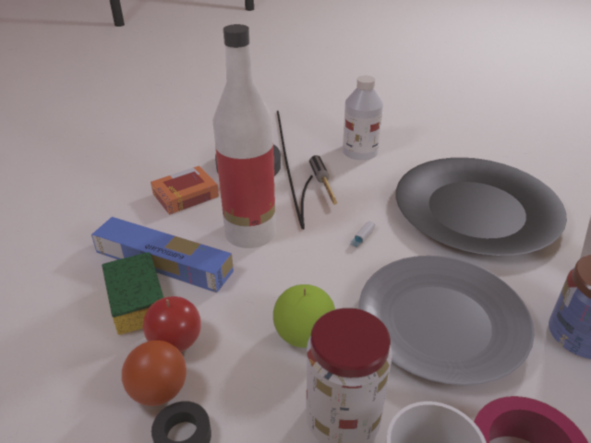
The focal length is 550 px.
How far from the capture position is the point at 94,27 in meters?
1.520

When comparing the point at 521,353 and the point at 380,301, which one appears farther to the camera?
the point at 380,301

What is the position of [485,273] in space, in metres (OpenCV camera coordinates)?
(0.248, 0.068, 0.714)

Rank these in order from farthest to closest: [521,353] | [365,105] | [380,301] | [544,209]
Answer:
1. [365,105]
2. [544,209]
3. [380,301]
4. [521,353]

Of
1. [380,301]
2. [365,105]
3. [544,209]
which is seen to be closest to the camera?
[380,301]

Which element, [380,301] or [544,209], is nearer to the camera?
[380,301]

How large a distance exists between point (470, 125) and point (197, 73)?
24.55 inches

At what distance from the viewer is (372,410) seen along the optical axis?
0.506 metres

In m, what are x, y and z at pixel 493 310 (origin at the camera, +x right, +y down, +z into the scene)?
(0.246, 0.110, 0.679)

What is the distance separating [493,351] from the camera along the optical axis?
0.629 m

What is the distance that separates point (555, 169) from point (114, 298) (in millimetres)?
746

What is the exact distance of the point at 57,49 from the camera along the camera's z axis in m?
1.390

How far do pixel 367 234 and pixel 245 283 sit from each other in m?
0.196

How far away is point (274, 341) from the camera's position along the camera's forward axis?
65.1 centimetres

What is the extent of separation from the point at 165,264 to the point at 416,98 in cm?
69.1

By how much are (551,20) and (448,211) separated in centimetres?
101.9

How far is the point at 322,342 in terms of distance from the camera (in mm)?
484

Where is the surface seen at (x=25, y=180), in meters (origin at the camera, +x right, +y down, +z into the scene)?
(-0.456, -0.069, 0.923)

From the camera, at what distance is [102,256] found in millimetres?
772

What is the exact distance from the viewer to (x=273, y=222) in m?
0.788

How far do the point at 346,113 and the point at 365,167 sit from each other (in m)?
0.097

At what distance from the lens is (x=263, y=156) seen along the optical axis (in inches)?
27.62

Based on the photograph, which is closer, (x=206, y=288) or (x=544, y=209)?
(x=206, y=288)
